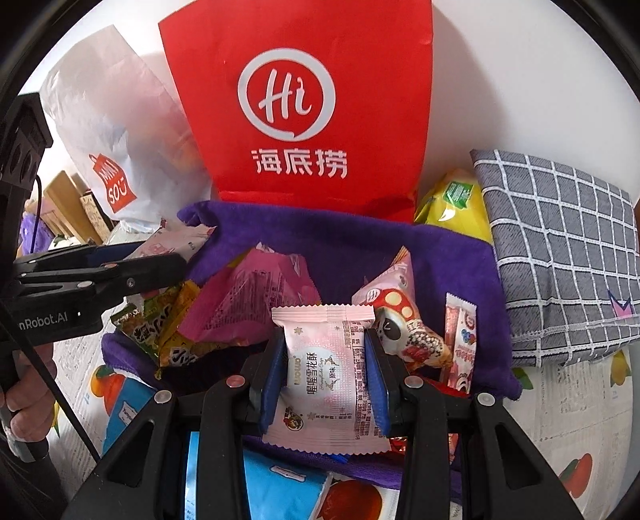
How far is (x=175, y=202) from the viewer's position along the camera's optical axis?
265mm

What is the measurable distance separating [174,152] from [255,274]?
0.209 meters

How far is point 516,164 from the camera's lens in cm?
19.5

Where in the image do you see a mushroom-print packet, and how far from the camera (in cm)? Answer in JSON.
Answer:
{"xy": [404, 320], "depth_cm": 13.9}

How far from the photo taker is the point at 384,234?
22.8 cm

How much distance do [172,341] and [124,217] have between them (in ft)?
0.895

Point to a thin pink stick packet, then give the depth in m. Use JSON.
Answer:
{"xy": [460, 340], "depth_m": 0.150}

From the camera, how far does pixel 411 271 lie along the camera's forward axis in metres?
0.175

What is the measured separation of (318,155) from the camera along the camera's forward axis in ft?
0.644

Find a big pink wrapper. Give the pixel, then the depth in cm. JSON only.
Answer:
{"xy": [248, 300], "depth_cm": 15.7}

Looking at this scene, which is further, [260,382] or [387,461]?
[387,461]

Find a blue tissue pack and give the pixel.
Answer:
(276,488)

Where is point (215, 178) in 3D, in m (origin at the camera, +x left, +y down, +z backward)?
(0.127, -0.108, -0.250)

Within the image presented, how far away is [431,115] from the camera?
0.734ft

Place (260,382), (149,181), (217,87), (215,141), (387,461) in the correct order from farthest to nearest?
(149,181) > (215,141) > (217,87) > (387,461) > (260,382)

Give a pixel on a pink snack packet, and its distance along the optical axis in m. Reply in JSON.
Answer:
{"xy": [328, 372], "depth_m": 0.100}

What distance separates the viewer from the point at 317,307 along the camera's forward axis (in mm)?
122

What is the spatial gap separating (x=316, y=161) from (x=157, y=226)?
0.866ft

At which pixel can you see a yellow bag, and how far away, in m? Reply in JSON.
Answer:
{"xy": [452, 200], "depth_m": 0.221}

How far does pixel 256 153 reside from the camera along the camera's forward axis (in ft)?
0.687

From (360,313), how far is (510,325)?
0.141m

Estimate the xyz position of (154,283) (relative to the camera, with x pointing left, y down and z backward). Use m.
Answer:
(0.091, 0.006, -0.109)

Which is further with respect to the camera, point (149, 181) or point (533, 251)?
point (149, 181)
